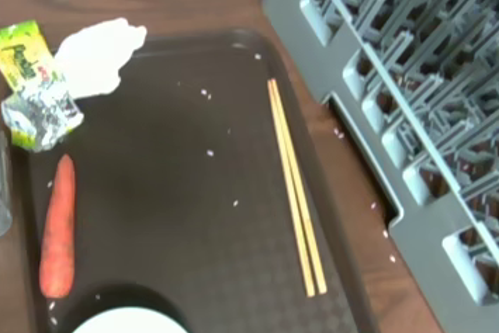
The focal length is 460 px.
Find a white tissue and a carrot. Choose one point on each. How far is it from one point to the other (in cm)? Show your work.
White tissue: pixel (94, 51), depth ~ 47.7 cm
Carrot: pixel (58, 250), depth ~ 39.3 cm
Offset in the image plane ~ 20.0 cm
Depth offset = 47.7 - 39.3 = 8.4 cm
Total distance = sqrt(offset in the image plane**2 + depth offset**2) = sqrt(20.0**2 + 8.4**2) = 21.7 cm
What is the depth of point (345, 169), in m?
0.487
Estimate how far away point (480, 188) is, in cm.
43.3
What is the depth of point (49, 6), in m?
0.524
